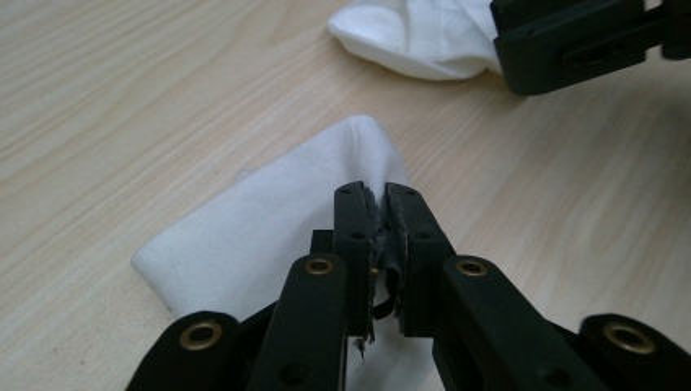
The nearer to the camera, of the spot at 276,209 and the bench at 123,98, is the spot at 276,209.
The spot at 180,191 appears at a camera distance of 0.142 m.
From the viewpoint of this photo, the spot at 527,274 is 0.136 m away.
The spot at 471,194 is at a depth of 0.151 m.
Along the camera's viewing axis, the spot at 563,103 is 0.181 m out.
